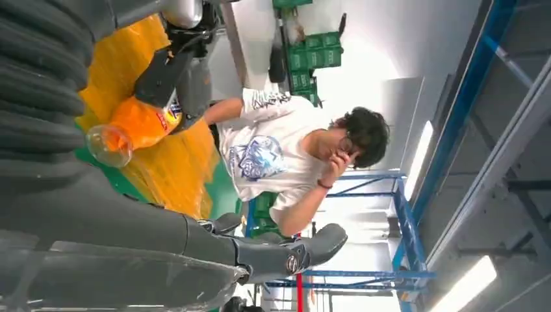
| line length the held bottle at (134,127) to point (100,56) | 12.8 centimetres |
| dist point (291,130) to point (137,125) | 62.1 centimetres |
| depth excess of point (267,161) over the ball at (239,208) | not found |
